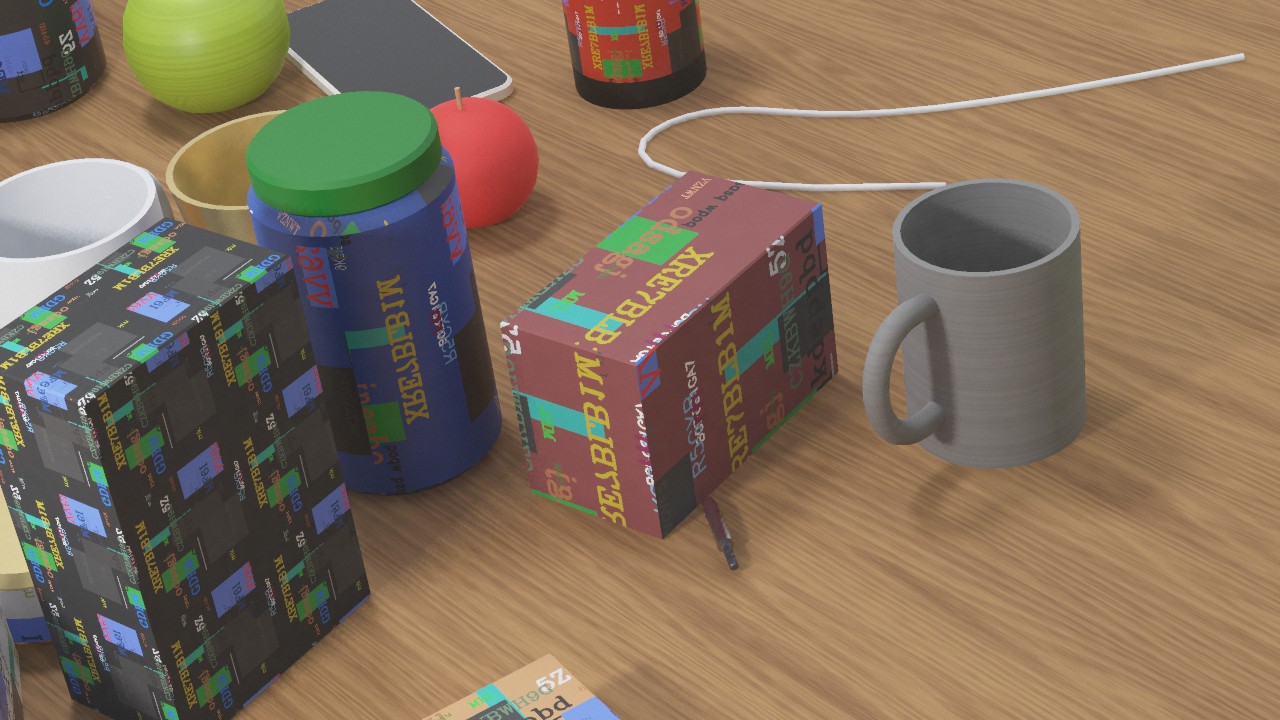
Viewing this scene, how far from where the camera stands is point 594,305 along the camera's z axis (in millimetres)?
960

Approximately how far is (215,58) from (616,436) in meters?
0.41

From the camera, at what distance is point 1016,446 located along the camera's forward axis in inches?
38.36

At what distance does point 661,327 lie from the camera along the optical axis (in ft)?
3.09

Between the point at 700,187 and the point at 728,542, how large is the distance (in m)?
0.15

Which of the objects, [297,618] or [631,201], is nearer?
[297,618]

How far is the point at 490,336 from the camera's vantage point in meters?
1.10

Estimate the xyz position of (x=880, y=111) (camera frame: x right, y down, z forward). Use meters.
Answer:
(0.115, -0.119, 1.217)

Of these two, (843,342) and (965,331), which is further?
(843,342)

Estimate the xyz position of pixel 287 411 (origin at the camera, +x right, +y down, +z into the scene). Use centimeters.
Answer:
(-12.4, 1.8, 89.7)

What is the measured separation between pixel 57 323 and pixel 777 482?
0.29 meters

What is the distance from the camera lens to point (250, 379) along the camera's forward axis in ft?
2.88

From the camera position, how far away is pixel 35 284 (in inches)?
39.18

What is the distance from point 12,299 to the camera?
100.3 cm

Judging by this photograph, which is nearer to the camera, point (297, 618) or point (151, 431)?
point (151, 431)

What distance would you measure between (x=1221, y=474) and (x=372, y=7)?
59.5cm

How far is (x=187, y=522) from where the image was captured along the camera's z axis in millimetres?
870

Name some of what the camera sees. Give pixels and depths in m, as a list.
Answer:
- jar [381,284]: 0.954 m
